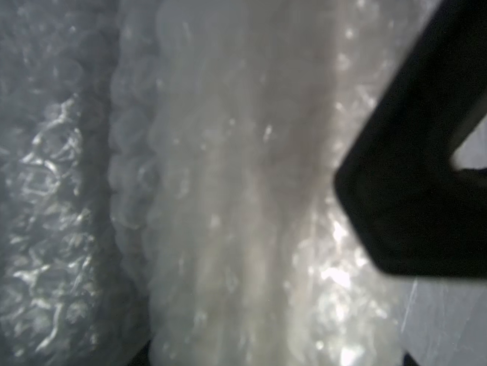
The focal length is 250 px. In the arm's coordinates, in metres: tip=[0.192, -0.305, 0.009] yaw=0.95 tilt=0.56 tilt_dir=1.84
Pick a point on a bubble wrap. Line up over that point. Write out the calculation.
Bubble wrap: pixel (40, 318)
Going straight down, the gripper lands at: (278, 315)
Gap right in the picture ≈ -0.070 m
Gap up in the picture ≈ 0.015 m
Picture right, in the arm's axes = (cos(yaw), sin(yaw)) = (cos(0.95), sin(0.95)) = (0.582, 0.813)
Picture up, in the arm's axes = (-sin(yaw), cos(yaw)) = (-0.813, 0.582)
Move = gap right × picture right + gap up × picture up = -0.070 × (0.582, 0.813) + 0.015 × (-0.813, 0.582) = (-0.053, -0.048) m
Goal = tip + move = (0.192, -0.305) + (-0.053, -0.048) = (0.139, -0.353) m
Distance to move = √((-0.053)² + (-0.048)²) = 0.072 m
Already lined up (within 0.02 m)? 0.072 ≥ 0.02, so no
